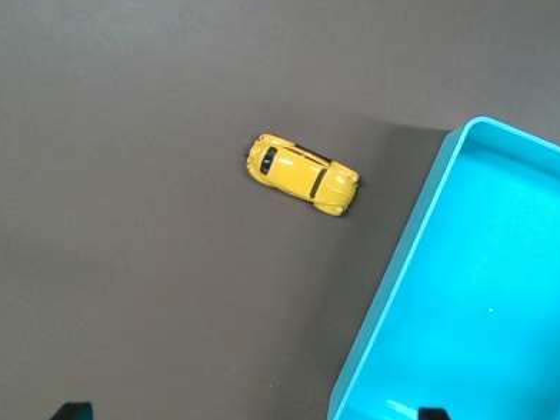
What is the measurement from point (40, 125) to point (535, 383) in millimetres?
555

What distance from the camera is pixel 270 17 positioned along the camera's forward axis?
51.9 cm

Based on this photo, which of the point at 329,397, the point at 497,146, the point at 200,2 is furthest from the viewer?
the point at 329,397

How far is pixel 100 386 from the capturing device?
58.3cm

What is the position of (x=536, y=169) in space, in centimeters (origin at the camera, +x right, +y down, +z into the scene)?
(24.4, -3.9, 51.7)

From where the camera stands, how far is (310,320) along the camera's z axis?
1.822ft

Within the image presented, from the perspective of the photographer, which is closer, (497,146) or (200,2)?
(497,146)

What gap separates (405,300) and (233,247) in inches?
7.01

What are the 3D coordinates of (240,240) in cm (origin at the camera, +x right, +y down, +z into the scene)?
(-3.9, 3.1, 55.0)

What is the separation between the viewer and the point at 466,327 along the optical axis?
0.542m

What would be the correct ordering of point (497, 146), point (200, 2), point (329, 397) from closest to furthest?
point (497, 146) < point (200, 2) < point (329, 397)

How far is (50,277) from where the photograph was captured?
57.1 centimetres

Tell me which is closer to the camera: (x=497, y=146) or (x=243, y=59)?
(x=497, y=146)

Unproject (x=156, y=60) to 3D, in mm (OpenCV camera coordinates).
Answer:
(-118, -142, 533)

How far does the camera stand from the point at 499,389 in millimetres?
547

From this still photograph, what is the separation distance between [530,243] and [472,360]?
13.0 centimetres

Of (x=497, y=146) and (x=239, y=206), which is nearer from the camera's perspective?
(x=497, y=146)

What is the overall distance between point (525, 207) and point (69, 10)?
47.5cm

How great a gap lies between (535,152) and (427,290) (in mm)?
170

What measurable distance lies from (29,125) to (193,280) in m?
0.223

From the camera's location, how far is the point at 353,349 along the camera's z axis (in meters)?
0.529

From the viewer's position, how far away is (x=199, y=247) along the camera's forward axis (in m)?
0.555

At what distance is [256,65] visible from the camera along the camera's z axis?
526 mm
